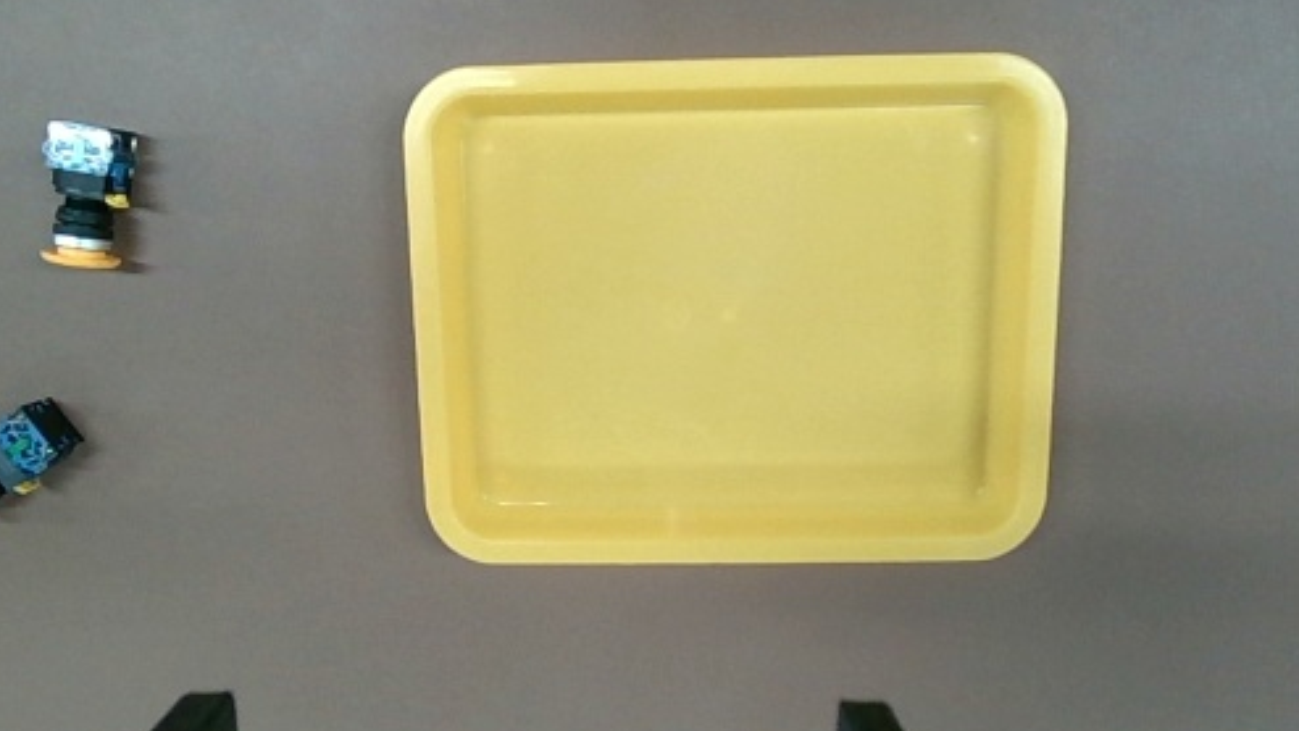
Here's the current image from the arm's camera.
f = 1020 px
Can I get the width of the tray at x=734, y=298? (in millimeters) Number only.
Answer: 331
